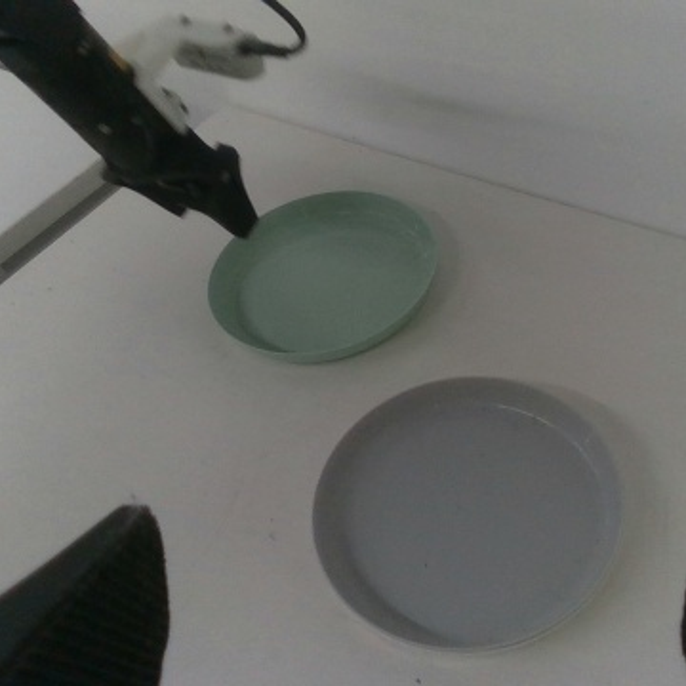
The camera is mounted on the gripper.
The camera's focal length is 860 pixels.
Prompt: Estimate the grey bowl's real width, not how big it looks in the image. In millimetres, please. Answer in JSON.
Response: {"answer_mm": 182}

